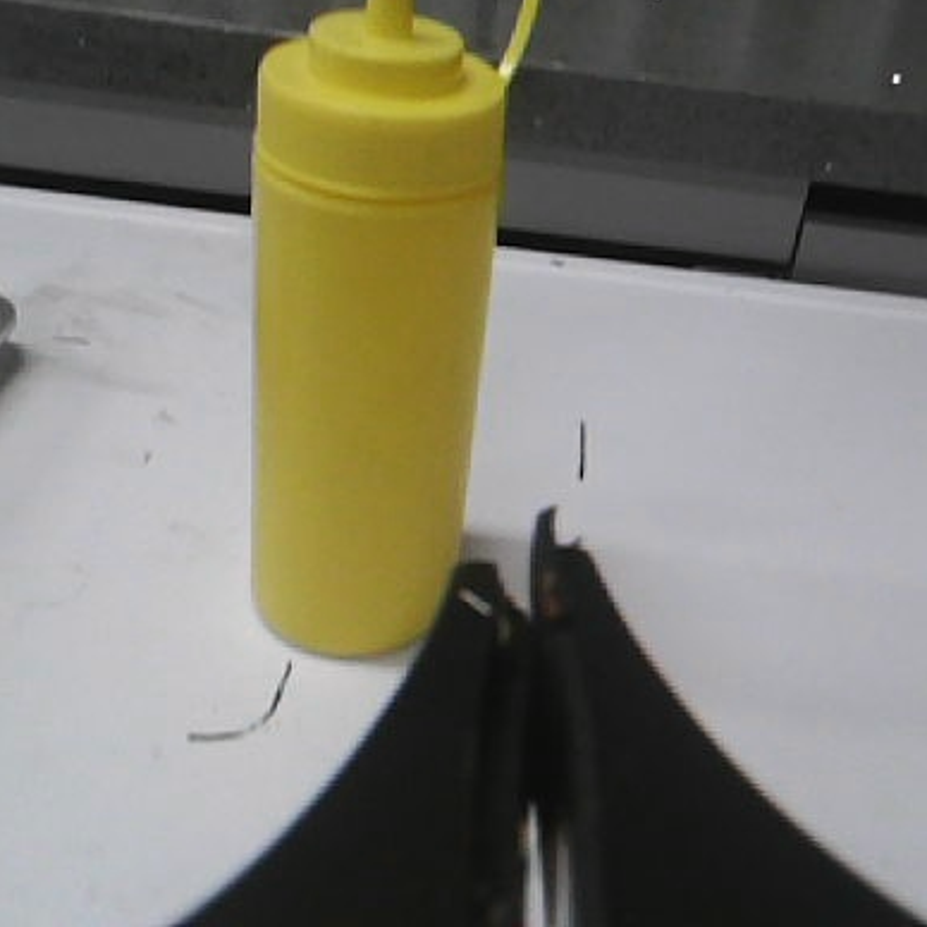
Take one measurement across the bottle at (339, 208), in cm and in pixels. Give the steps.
True size ≈ 5.9 cm
Edge pixels: (254, 194), (492, 235)
Size in pixels = sqrt((492 - 254)^2 + (235 - 194)^2) = 242 px
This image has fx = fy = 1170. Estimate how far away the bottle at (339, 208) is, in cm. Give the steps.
Depth = focal length * true size / size in pixels = 1170 * 5.9 / 242 = 28.5 cm
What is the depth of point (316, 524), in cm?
32.0
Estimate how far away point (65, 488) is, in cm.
39.4
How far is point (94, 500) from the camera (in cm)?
39.1
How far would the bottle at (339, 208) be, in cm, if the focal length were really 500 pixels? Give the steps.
Depth = focal length * true size / size in pixels = 500 * 5.9 / 242 = 12.2 cm
